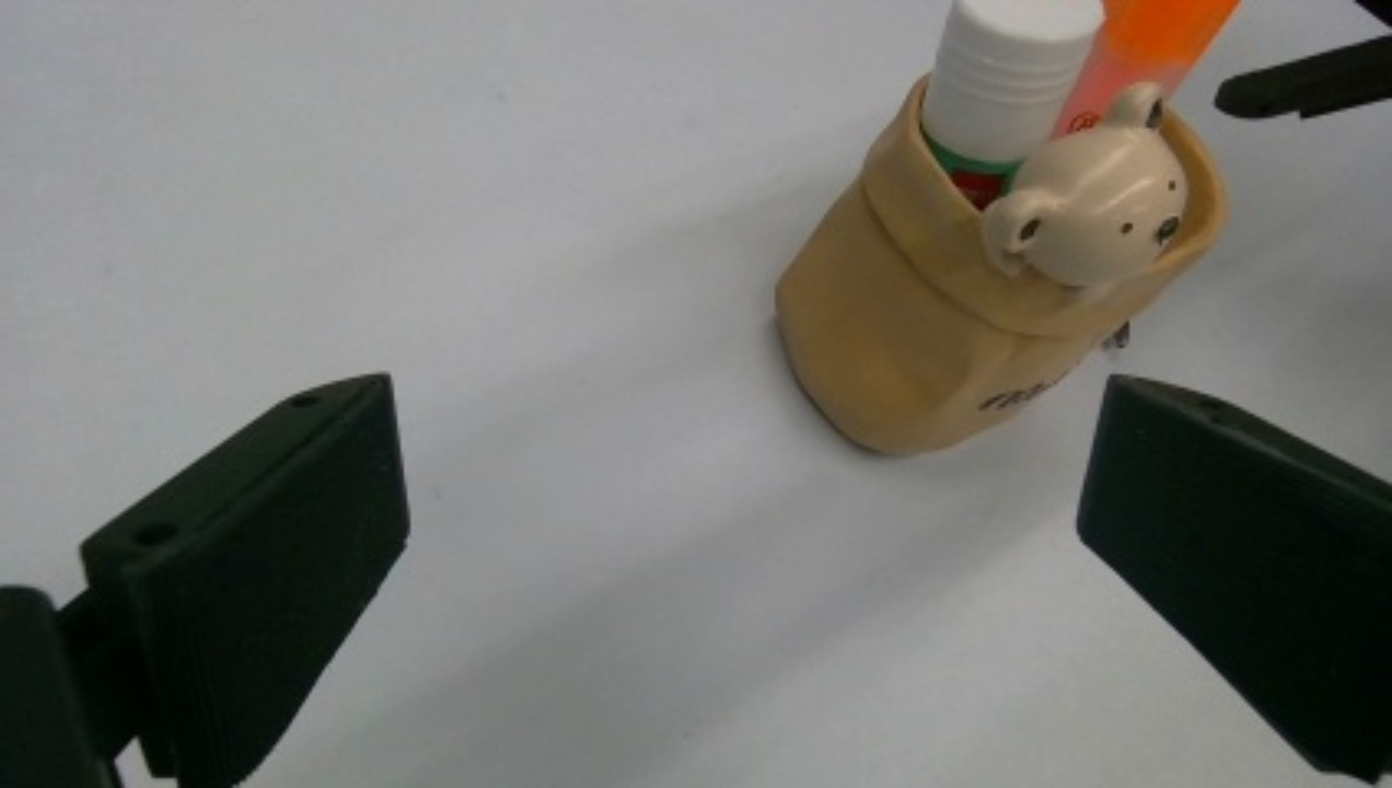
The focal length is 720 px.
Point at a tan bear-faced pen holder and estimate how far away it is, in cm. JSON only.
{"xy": [930, 339], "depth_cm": 15.8}
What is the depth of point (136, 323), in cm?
17.4
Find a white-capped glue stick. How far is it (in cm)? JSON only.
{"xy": [1016, 41], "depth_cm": 12.2}
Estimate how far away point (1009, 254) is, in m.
0.129
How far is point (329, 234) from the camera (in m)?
0.197
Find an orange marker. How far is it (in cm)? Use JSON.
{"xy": [1157, 34], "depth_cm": 15.0}
